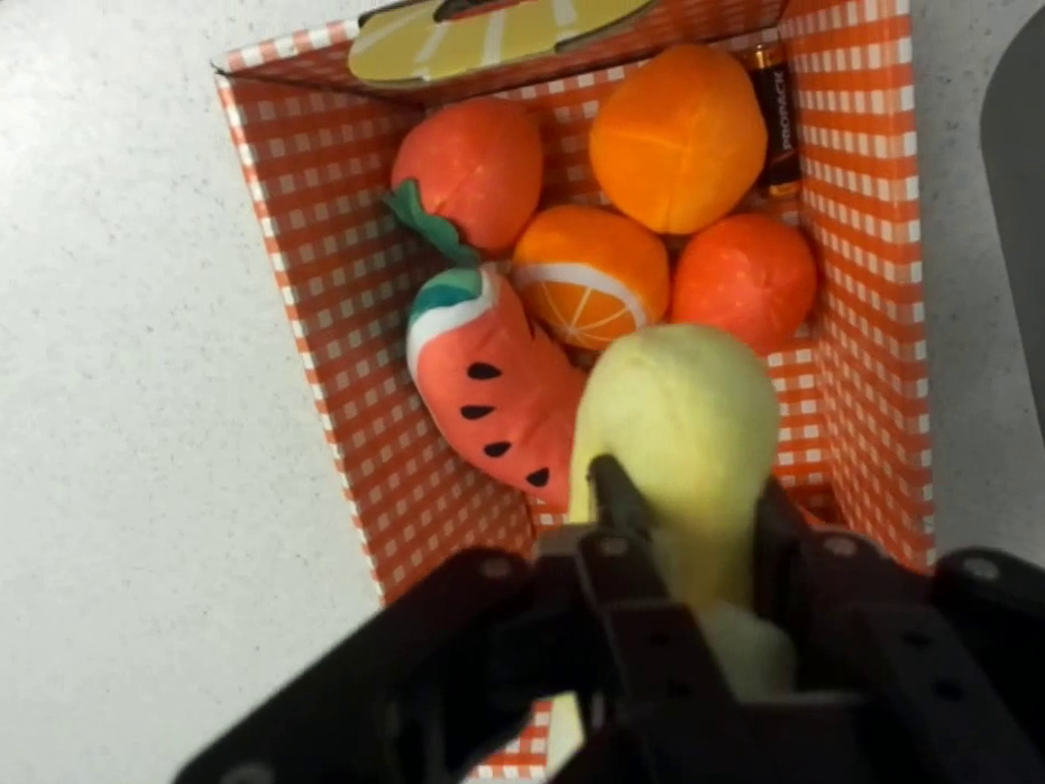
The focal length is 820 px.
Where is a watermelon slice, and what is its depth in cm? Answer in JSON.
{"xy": [497, 377], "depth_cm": 27.5}
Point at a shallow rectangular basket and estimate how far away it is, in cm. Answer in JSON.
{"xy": [318, 125], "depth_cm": 26.3}
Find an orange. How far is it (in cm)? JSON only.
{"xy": [592, 262], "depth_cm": 27.5}
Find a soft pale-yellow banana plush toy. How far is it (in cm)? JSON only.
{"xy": [681, 402], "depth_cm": 15.3}
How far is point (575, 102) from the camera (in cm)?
29.6
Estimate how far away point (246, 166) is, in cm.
24.4
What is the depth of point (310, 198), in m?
0.260
